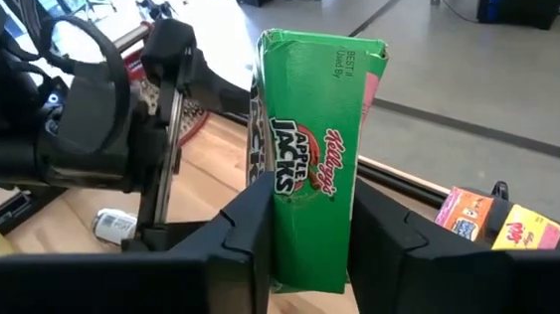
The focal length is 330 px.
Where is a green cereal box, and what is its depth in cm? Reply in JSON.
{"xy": [318, 71], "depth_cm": 8.3}
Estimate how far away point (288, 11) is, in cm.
328.3
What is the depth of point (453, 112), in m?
1.795
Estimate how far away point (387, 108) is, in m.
1.932
